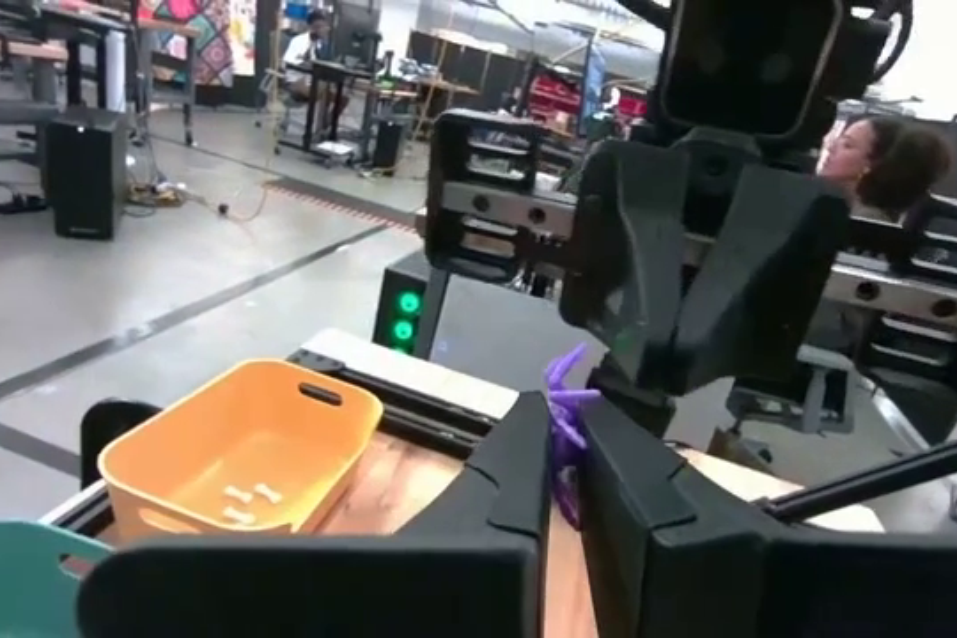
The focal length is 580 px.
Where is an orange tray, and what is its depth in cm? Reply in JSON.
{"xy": [275, 427], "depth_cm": 55.1}
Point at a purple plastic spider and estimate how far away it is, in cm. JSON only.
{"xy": [569, 451], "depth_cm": 9.0}
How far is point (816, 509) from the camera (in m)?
0.55
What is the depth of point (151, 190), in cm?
353.9
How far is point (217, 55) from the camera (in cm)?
524.4
